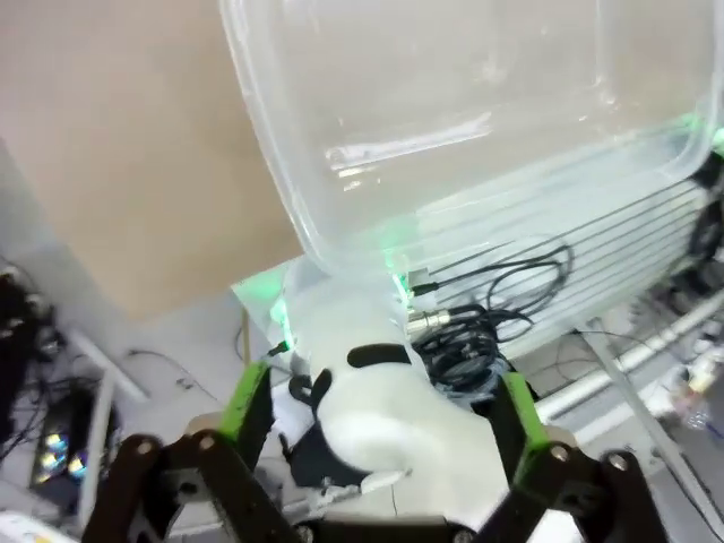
Depth check: which is nearer the camera, the spot at pixel (476, 70) or the spot at pixel (103, 523)?
Options: the spot at pixel (103, 523) | the spot at pixel (476, 70)
the spot at pixel (103, 523)
Need depth of the spot at pixel (415, 161) from the camera.
Options: 11.5 centimeters | 19.8 centimeters | 6.7 centimeters | 33.9 centimeters
33.9 centimeters
Okay, the spot at pixel (532, 39) versus the spot at pixel (113, 82): which one's closer to the camera?
Options: the spot at pixel (532, 39) | the spot at pixel (113, 82)
the spot at pixel (113, 82)
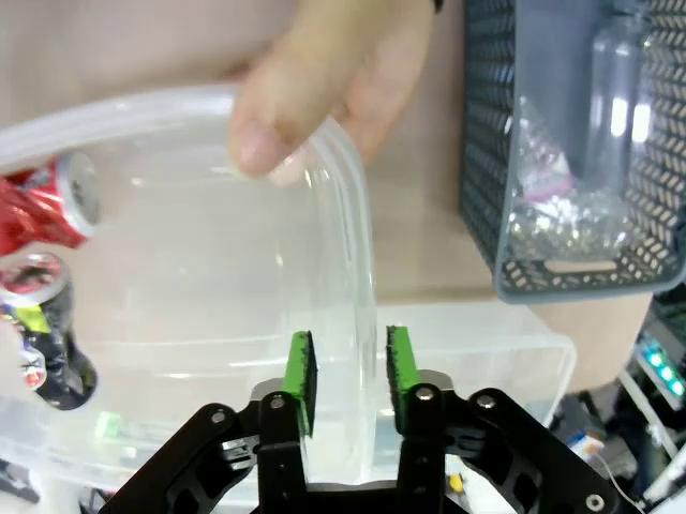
Depth check: which is nearer the camera, the spot at pixel (205, 262) or the spot at pixel (616, 332)?
Options: the spot at pixel (205, 262) | the spot at pixel (616, 332)
the spot at pixel (205, 262)
Need depth of the spot at pixel (535, 159) from the camera.
Options: 20.8 centimeters | 30.4 centimeters | 14.2 centimeters | 9.7 centimeters
30.4 centimeters
Okay, the spot at pixel (224, 344) versus the spot at pixel (634, 428): which one's closer to the camera?
Options: the spot at pixel (224, 344) | the spot at pixel (634, 428)
the spot at pixel (224, 344)
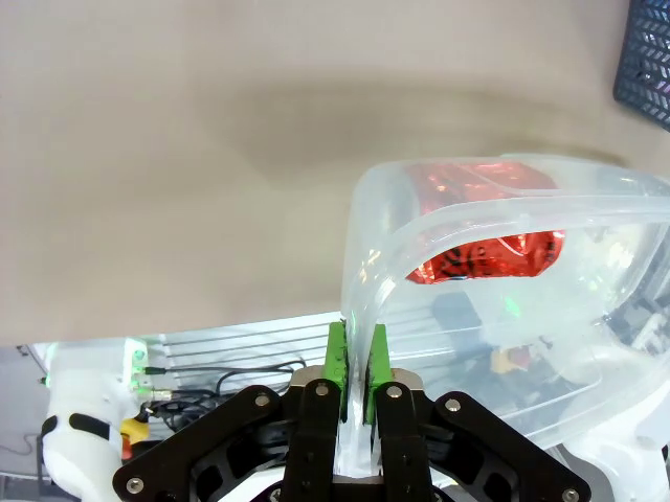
Depth check: which is nearer the camera, the spot at pixel (352, 25) or the spot at pixel (340, 196)?
Options: the spot at pixel (340, 196) | the spot at pixel (352, 25)
the spot at pixel (352, 25)
Need depth of the spot at pixel (93, 369) from the camera.
Options: 28.2 centimeters | 10.7 centimeters | 17.4 centimeters | 45.8 centimeters
45.8 centimeters
Okay, the spot at pixel (48, 279) versus the spot at pixel (36, 169): which one's closer to the camera?
Options: the spot at pixel (48, 279) | the spot at pixel (36, 169)
the spot at pixel (36, 169)
